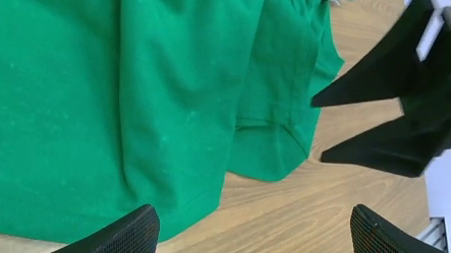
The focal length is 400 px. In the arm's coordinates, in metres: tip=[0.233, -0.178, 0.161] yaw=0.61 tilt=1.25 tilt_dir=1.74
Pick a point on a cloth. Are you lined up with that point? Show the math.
Cloth: pixel (130, 57)
Going straight down, the gripper lands at: (66, 213)
Error right in the picture ≈ 0.020 m
Error up in the picture ≈ 0.099 m
Picture right, in the arm's axes = (cos(yaw), sin(yaw)) = (cos(0.61), sin(0.61)) = (0.820, 0.573)
Picture up, in the arm's axes = (-sin(yaw), cos(yaw)) = (-0.573, 0.820)
Move = error right · picture right + error up · picture up = 0.020 · (0.820, 0.573) + 0.099 · (-0.573, 0.820) = (-0.040, 0.093) m
Goal = tip + move = (0.233, -0.178) + (-0.040, 0.093) = (0.193, -0.085) m
Length of the move = √((-0.040)² + 0.093²) = 0.101 m
Lined up (within 0.02 m)? 0.101 ≥ 0.02, so no
